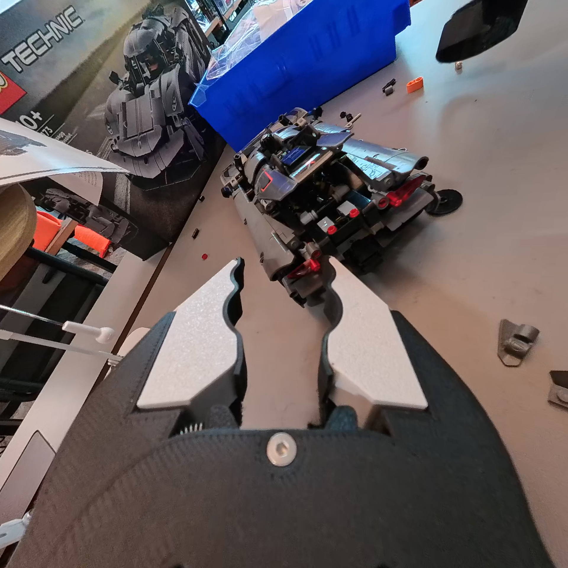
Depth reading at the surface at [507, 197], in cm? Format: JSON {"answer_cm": 16.0}
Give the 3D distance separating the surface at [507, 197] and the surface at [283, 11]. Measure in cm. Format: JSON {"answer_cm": 33.4}
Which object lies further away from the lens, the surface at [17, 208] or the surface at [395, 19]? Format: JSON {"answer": "surface at [395, 19]"}
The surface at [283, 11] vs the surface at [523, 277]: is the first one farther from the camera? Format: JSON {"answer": true}
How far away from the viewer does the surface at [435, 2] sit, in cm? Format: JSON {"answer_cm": 33.0}
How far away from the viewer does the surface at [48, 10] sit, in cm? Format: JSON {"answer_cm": 27.1}
